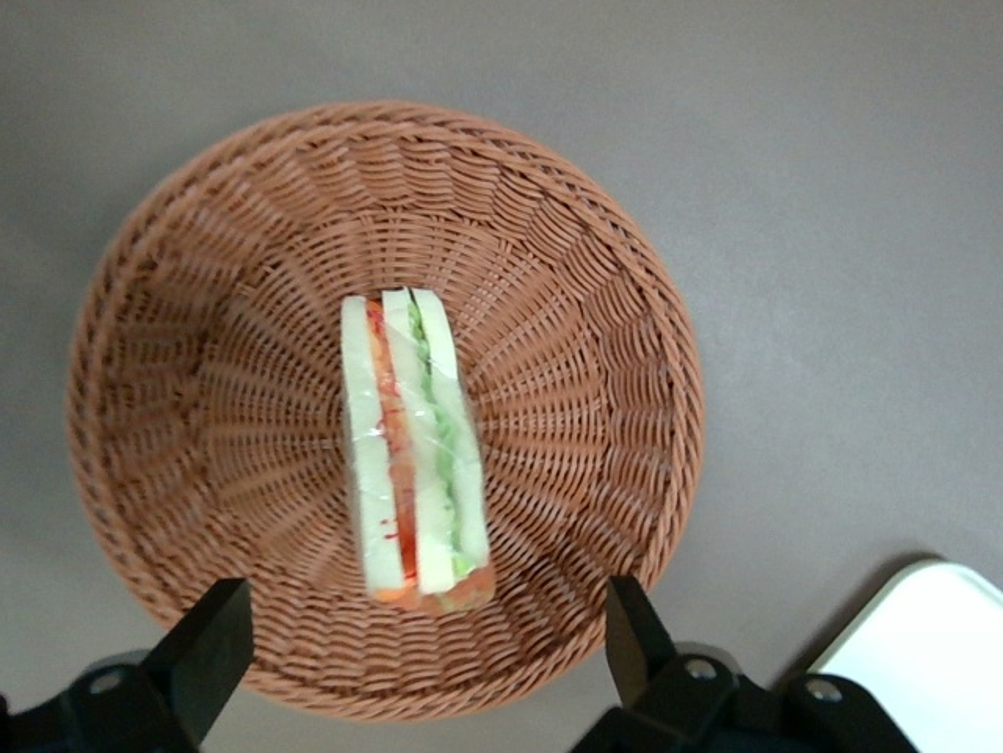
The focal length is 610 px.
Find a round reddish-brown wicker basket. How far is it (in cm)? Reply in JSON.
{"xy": [629, 283], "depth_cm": 27.5}
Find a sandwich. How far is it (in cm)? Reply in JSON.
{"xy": [414, 446], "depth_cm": 23.7}
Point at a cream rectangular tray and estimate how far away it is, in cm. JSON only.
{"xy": [939, 658], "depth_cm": 36.0}
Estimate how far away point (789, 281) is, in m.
0.324
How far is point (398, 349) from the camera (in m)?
0.269
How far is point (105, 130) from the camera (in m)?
0.303
